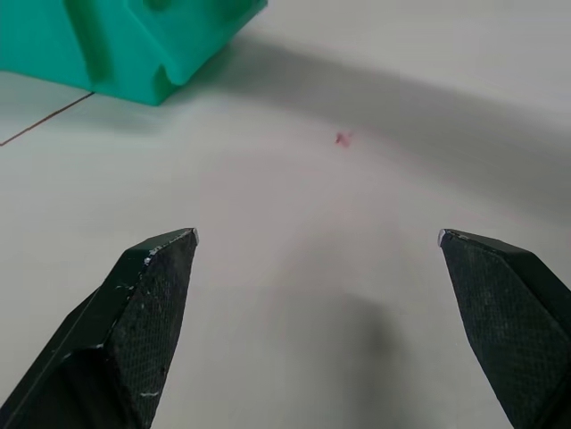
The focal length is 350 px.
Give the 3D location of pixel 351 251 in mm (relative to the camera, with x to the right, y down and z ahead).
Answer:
(24, 13, 129)

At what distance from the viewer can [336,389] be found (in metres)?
0.100

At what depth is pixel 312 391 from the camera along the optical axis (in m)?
0.099

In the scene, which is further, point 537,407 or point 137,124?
point 137,124

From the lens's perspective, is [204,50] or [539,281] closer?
[539,281]

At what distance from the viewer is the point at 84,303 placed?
0.066 metres

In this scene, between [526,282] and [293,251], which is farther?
[293,251]

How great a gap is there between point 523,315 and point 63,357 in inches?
3.19

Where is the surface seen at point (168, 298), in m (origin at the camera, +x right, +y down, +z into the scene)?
(-0.027, 0.019, 0.080)

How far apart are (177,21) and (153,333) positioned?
6.04 inches

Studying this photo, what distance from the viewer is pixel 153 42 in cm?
15.6

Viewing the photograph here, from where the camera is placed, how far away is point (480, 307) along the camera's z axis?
8.1cm

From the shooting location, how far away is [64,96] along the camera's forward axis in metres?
0.194

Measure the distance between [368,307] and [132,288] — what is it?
7.8 cm

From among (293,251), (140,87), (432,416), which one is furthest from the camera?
(140,87)

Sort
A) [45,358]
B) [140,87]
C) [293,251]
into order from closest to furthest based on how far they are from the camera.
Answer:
[45,358], [293,251], [140,87]

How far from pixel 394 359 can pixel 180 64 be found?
0.508 feet

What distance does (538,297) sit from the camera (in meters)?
0.063

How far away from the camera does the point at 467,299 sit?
87mm

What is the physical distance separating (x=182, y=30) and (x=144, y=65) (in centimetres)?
2.5

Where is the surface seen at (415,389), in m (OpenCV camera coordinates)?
(0.037, 0.050, 0.100)

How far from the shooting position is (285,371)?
3.98 inches

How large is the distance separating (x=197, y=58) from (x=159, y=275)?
0.468ft
